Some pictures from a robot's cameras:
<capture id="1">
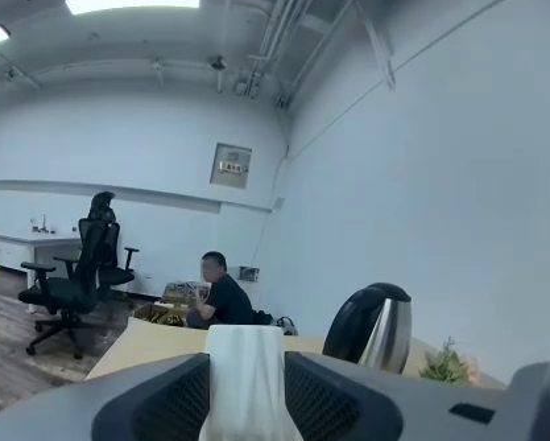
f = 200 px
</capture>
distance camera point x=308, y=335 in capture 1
I'd say 1.36 meters.
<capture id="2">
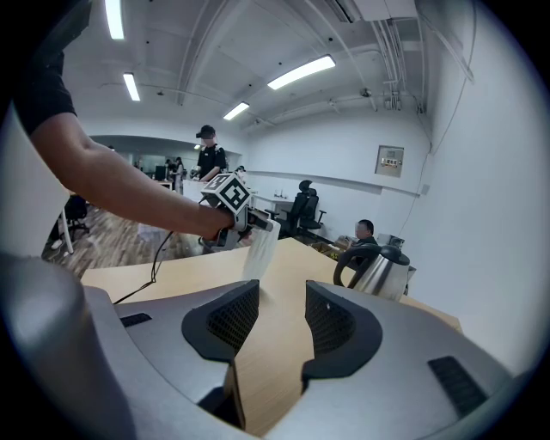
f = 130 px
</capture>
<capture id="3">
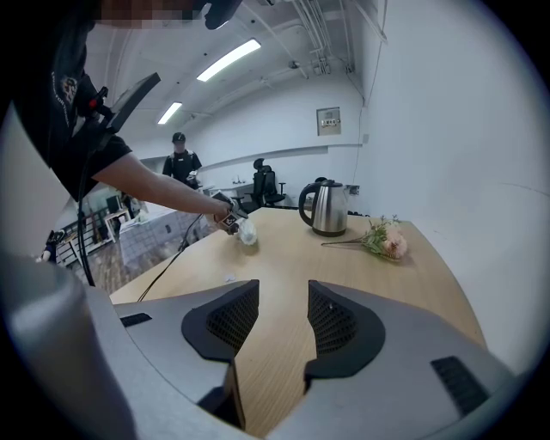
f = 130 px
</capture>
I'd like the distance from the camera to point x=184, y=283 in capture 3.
The depth is 0.32 meters.
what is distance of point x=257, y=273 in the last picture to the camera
That's 0.36 meters.
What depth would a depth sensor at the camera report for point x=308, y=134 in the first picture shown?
It's 2.15 meters away.
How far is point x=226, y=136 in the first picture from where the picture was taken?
Estimated at 2.52 meters.
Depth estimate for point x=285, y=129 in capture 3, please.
Estimated at 2.49 meters.
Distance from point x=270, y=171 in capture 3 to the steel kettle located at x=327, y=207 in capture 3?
Just about 2.66 meters.
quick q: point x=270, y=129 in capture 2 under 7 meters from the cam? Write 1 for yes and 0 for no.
1
